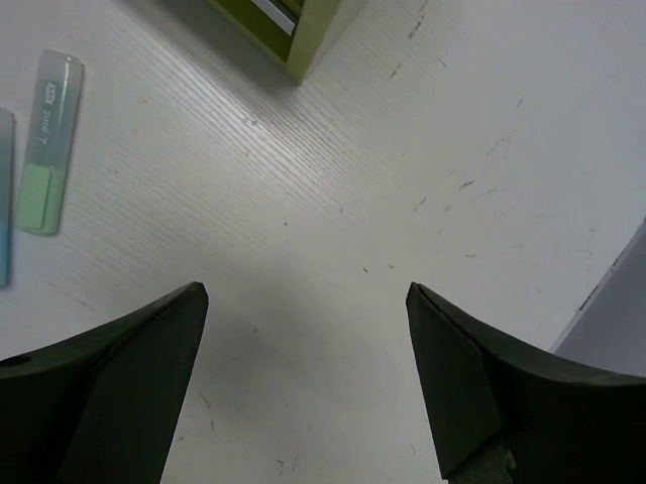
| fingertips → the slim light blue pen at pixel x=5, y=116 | 0.25 meters |
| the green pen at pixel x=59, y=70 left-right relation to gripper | left |
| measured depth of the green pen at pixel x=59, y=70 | 0.25 meters |
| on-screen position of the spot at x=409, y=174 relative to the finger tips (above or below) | above |
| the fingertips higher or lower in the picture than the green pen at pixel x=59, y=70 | lower |
